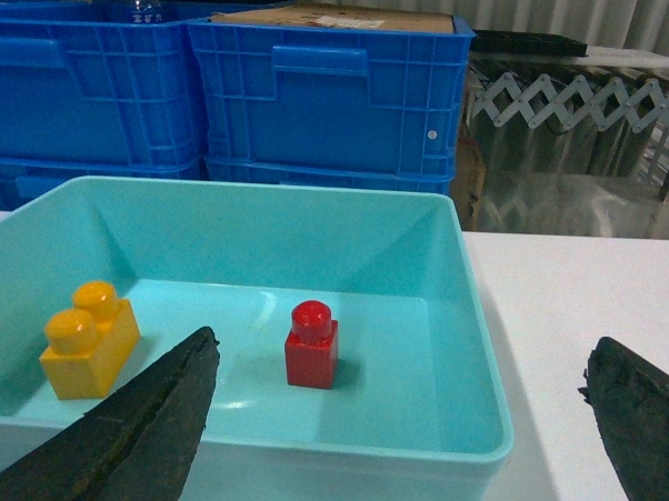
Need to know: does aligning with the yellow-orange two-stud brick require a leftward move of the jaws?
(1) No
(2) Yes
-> 2
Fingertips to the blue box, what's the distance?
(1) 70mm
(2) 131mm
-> 2
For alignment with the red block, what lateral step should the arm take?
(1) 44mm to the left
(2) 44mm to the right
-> 1
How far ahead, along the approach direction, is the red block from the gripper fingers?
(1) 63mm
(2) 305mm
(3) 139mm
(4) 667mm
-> 3
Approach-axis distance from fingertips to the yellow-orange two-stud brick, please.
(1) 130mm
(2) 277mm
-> 1
